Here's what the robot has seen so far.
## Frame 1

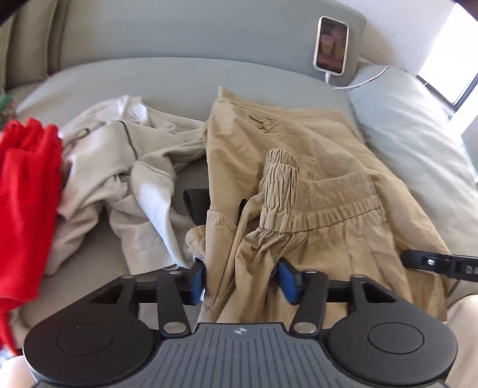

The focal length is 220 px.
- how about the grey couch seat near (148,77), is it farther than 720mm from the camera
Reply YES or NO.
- NO
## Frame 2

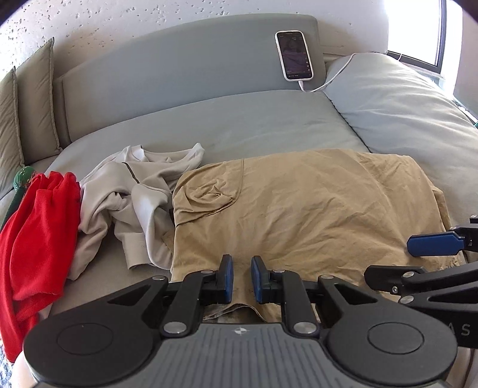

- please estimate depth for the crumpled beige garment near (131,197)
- 209mm
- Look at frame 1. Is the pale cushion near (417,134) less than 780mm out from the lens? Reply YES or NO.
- YES
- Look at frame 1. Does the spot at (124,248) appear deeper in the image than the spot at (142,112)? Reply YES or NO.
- NO
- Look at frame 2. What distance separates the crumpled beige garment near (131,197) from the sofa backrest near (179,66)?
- 508mm
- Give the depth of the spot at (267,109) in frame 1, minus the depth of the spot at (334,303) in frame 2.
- 217mm
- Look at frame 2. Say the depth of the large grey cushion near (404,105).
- 313mm
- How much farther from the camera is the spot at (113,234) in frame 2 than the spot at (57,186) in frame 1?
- 91mm
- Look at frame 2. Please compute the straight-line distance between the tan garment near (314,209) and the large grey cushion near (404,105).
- 357mm
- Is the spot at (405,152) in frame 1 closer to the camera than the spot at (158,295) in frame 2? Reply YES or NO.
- NO
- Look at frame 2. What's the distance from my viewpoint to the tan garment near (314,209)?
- 178mm
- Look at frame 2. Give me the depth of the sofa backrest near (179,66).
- 520mm
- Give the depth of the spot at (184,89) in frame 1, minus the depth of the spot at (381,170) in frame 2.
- 135mm
